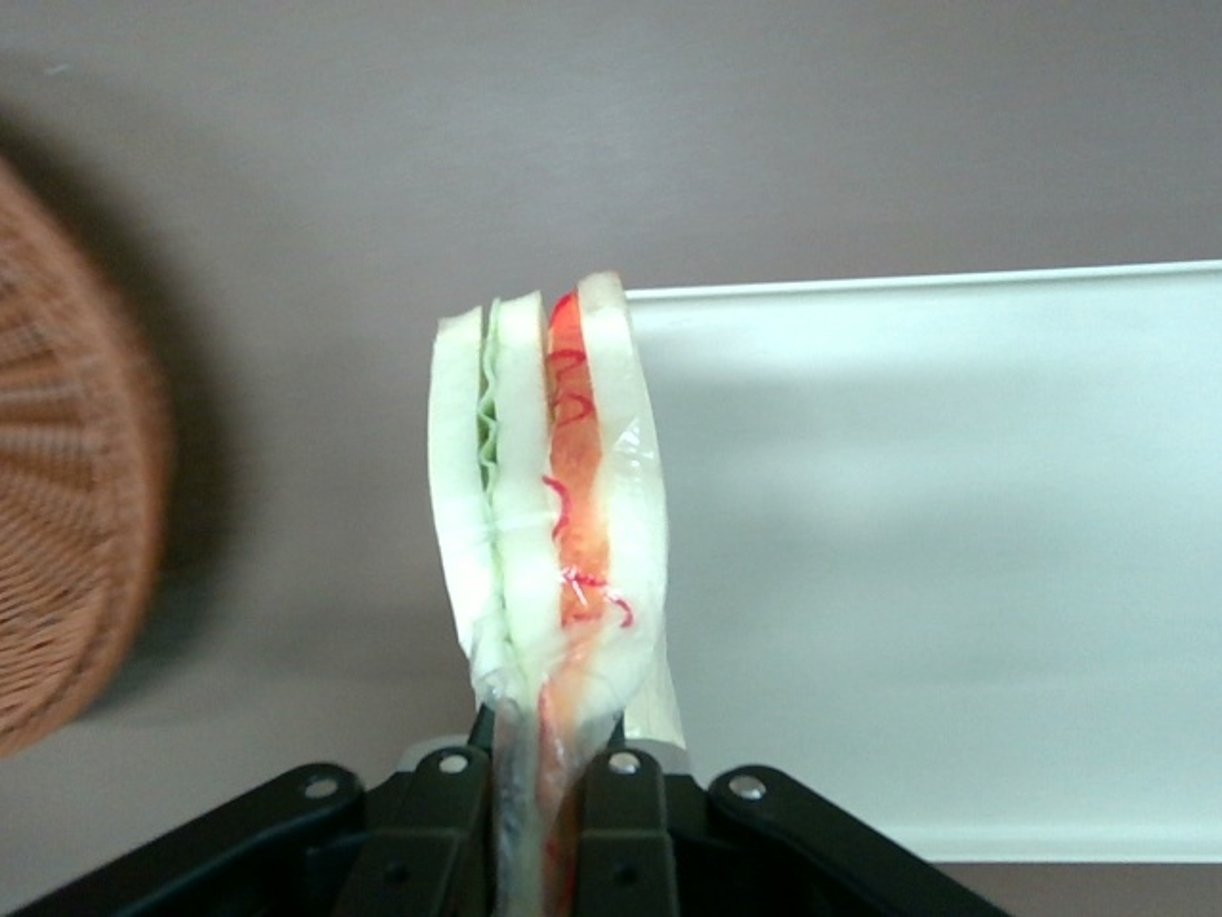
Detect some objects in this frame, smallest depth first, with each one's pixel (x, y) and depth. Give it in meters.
1. brown wicker basket: [84, 438], 0.309 m
2. white rectangular tray: [948, 551], 0.311 m

